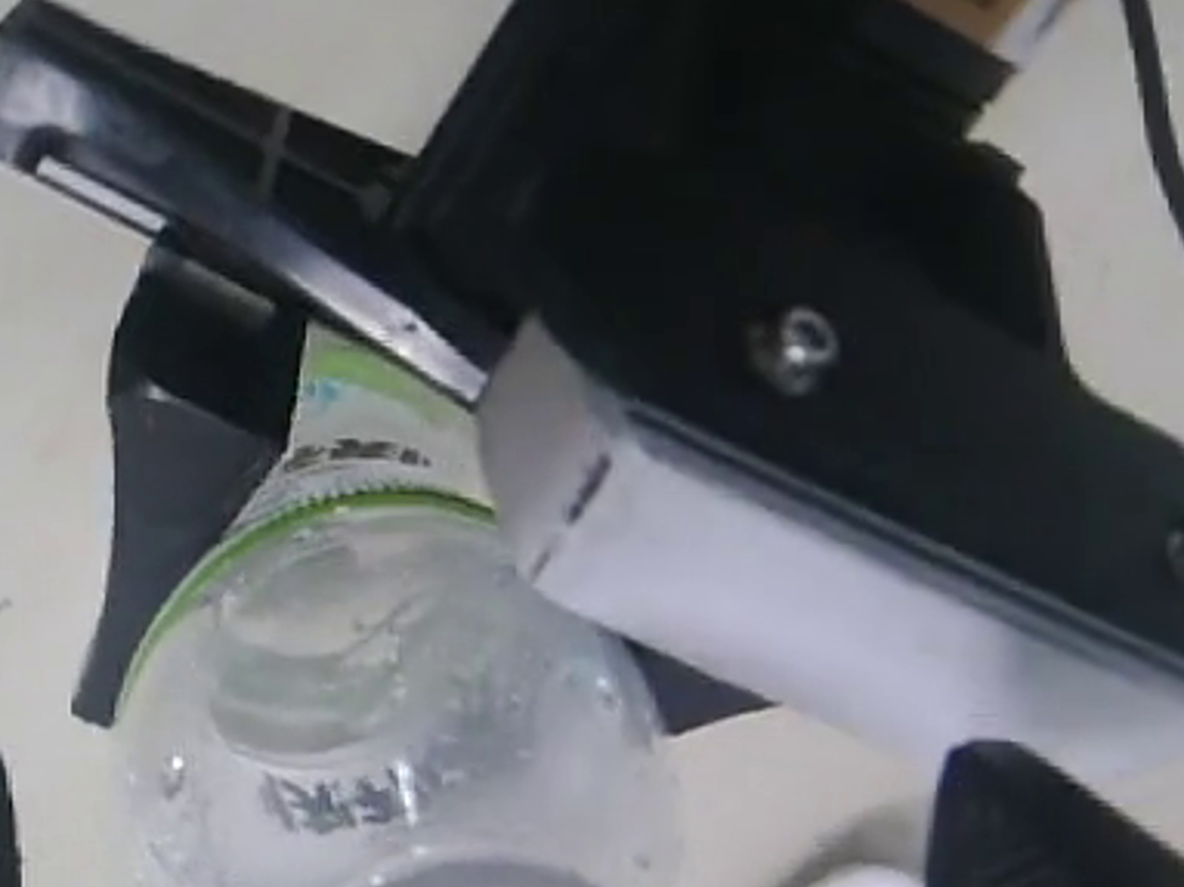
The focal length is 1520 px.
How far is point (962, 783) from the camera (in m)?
0.11
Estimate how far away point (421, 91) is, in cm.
33.5
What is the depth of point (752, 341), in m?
0.12
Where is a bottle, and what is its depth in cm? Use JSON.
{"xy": [400, 836], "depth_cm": 14.0}
